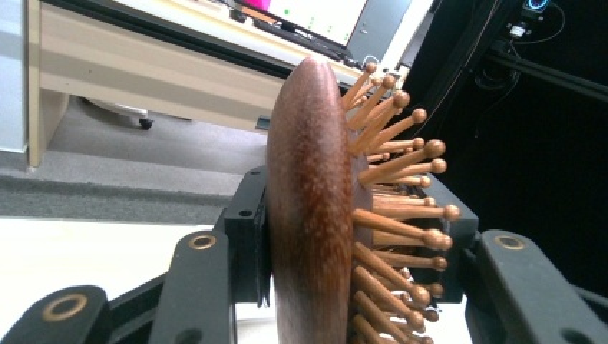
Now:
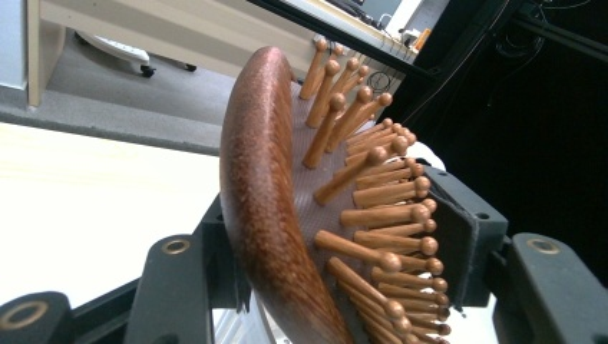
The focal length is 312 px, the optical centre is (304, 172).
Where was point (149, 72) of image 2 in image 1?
[148, 124]
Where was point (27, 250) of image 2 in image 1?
out of view
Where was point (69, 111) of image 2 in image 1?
[67, 168]
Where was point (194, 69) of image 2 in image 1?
[190, 119]
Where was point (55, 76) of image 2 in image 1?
[56, 136]
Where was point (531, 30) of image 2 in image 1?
[505, 65]
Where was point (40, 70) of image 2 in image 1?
[41, 133]
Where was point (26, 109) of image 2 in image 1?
[26, 170]
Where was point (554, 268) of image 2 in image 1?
on the gripper
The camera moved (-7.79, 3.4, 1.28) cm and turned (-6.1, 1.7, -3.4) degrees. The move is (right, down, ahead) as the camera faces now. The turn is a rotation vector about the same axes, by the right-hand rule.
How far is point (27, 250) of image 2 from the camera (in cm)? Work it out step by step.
In image 1: out of view, so can't triangulate
Depth ≈ 18.4 cm
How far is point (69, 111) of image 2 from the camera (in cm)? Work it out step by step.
In image 1: (67, 168)
Lens distortion: small
Without the rotation = (67, 168) rotated by (6.1, -1.7, 3.4) degrees = (51, 119)
Shift in x = 51 - 69 = -18 px
Pixels from centre = 51 - 304 = -253 px
Depth = (focal length * move right - pixels from centre * move ahead) / shift = (312 * (-7.79) - (-253) * 1.28) / (-18) = (-2430.48 - (-323.84)) / (-18) = -2106.64 / (-18) = 117.0 cm
